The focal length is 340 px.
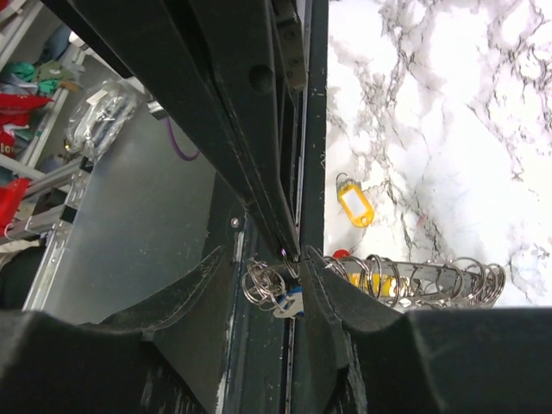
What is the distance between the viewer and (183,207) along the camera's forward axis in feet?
1.566

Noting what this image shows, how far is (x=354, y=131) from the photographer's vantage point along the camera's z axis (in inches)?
14.31

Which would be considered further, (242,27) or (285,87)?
(285,87)

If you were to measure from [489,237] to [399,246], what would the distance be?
6.6 cm

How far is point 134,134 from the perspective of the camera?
669 millimetres

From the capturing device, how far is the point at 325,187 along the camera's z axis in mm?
356

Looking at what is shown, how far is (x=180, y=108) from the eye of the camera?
4.36 inches

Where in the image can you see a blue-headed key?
(289, 300)

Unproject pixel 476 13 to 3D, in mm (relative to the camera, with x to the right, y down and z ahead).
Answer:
(200, -197, 337)

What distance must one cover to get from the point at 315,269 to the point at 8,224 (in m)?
0.957

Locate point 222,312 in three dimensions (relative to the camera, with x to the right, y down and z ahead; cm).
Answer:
(-2.1, 3.8, 12.5)

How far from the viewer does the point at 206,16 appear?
92mm

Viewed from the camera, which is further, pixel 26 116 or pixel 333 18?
pixel 26 116

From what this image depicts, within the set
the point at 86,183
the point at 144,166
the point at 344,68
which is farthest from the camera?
the point at 86,183

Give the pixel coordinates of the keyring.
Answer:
[427,278]

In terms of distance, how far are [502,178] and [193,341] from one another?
27.0 centimetres

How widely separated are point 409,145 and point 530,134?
0.306 feet

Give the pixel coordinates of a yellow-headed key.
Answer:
[355, 206]

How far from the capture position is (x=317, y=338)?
0.283 feet

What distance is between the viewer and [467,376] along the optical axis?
0.030m
